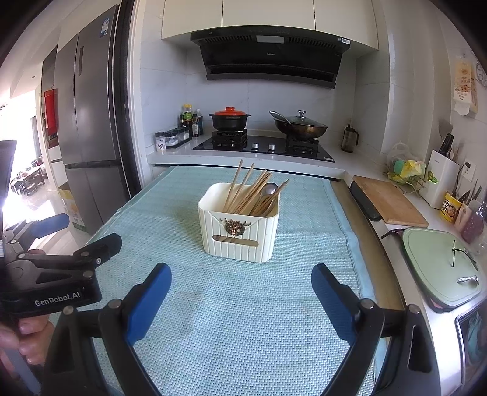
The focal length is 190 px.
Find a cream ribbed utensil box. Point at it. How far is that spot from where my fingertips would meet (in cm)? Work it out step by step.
Where the fingertips would meet: pixel (242, 262), depth ≈ 12.9 cm
Cream ribbed utensil box: pixel (240, 237), depth ≈ 37.0 cm
Ahead = object depth - fingertip depth = 37.0 - 12.9 = 24.1 cm
Right of the fingertips ≈ -0.1 cm
Down from the fingertips ≈ 1.5 cm
Distance = √(ahead² + right² + down²) = √(24.1² + (-0.1)² + 1.5²) = 24.1 cm
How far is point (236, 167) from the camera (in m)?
0.866
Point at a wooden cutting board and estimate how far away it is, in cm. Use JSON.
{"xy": [388, 198], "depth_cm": 50.3}
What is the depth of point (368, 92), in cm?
77.5
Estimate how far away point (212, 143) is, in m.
1.037
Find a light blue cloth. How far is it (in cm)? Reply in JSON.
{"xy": [234, 326], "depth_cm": 28.0}
